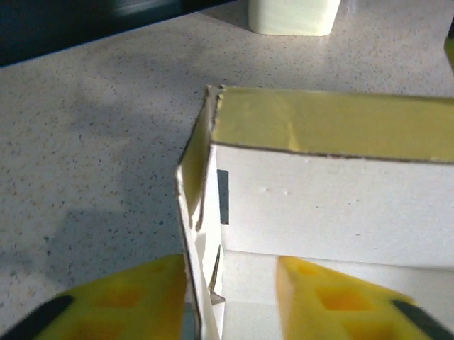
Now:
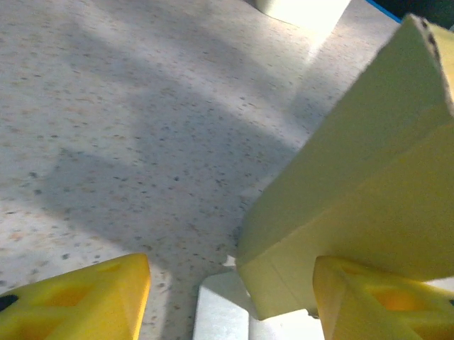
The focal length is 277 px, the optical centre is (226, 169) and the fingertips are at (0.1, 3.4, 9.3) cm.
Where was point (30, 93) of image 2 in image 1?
[47, 169]
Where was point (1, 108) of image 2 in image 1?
[26, 187]
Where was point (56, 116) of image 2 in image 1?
[65, 184]
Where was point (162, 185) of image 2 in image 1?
[147, 231]
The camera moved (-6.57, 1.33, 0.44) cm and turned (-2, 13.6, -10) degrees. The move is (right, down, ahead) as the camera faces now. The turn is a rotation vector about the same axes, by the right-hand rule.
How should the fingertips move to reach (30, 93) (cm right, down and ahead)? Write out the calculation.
Same point in image 1: (47, 169)
Lens distortion: small
Corrected for the turn = (47, 169) rotated by (2, -13.6, 10) degrees = (-61, 114)
Disparity in x = -61 - 30 = -91 px
Pixels from centre = -61 - 226 = -287 px
Depth = (focal length * move right - pixels from centre * move ahead) / disparity = (277 * (-6.57) - (-287) * 0.44) / (-91) = (-1819.89 - (-126.28)) / (-91) = -1693.61 / (-91) = 18.6 cm
Right of the camera ~ -13.4 cm
Down from the camera ~ -5.2 cm
Offset = (right, down, depth) - fingertips = (-13.4, -5.2, 18.6) - (0.1, 3.4, 9.3) = (-13.5, -8.6, 9.3) cm
Between the fingers? no
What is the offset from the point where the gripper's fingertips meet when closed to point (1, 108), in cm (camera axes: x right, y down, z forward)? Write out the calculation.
Same point in image 1: (26, 187)
Lens distortion: small
Corrected for the turn = (26, 187) rotated by (2, -13.6, 10) degrees = (-97, 130)
Disparity in x = -97 - 1 = -98 px
Pixels from centre = -97 - 226 = -323 px
Depth = (focal length * move right - pixels from centre * move ahead) / disparity = (277 * (-6.57) - (-323) * 0.44) / (-98) = (-1819.89 - (-142.12)) / (-98) = -1677.77 / (-98) = 17.1 cm
Right of the camera ~ -14.1 cm
Down from the camera ~ -3.8 cm
Offset = (right, down, depth) - fingertips = (-14.1, -3.8, 17.1) - (0.1, 3.4, 9.3) = (-14.2, -7.2, 7.8) cm
Between the fingers? no
